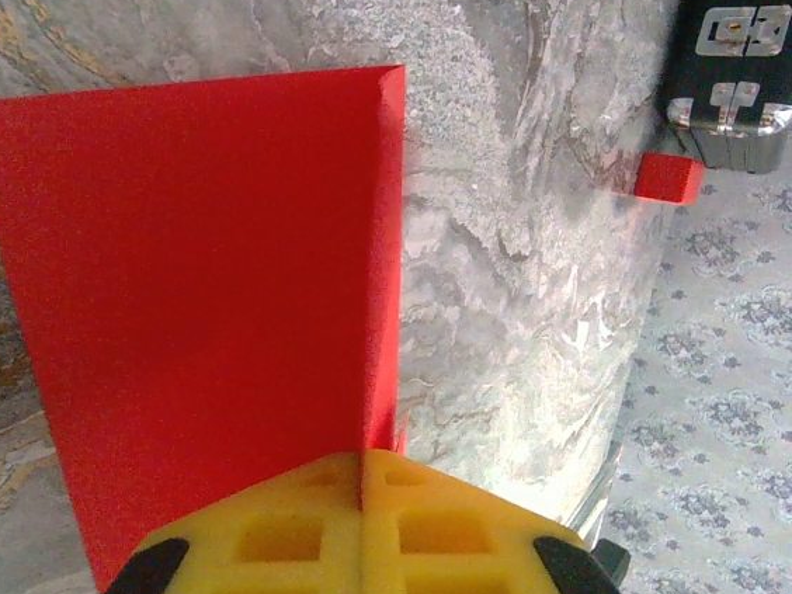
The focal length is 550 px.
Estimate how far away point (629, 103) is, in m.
0.310
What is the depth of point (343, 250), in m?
0.128
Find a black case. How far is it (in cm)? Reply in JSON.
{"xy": [725, 94], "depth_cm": 31.8}
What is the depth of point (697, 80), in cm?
32.6
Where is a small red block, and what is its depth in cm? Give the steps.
Location: (669, 179)
Edge pixels: (665, 201), (674, 155)
Size in the image = √((674 - 665)² + (201 - 155)²) = 47 px
Actual size ≈ 2.9 cm
Depth = focal length × actual size / size in the image = 550 × 2.9 / 47 = 33.9 cm
